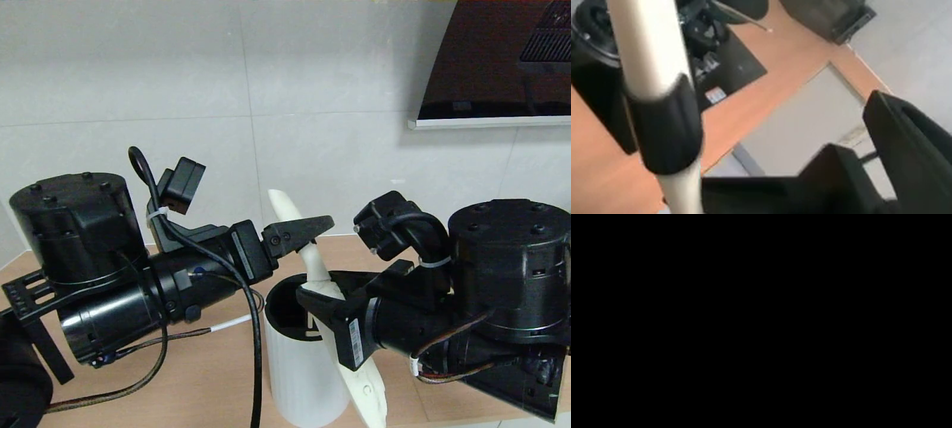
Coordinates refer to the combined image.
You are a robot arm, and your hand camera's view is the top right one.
Tell me how far into the scene the spot at pixel (725,60) sits, measured from the camera. (in m) About 1.04 meters.
How far away from the viewer does the spot at pixel (834,114) sit in m? About 1.89 meters.
What's farther from the viewpoint: the spot at pixel (843,80) or the spot at pixel (610,139)? The spot at pixel (843,80).
Between the spot at pixel (871,60) and the spot at pixel (610,92), how far is it in m? About 1.61 meters.
Need to know how much deeper the spot at pixel (871,60) is than the spot at pixel (610,92). (in m) About 1.42 meters.
distance from camera to the spot at pixel (920,52) in m? About 2.02 meters.
The spot at pixel (920,52) to the spot at pixel (843,80), how far in m? About 0.38 meters.
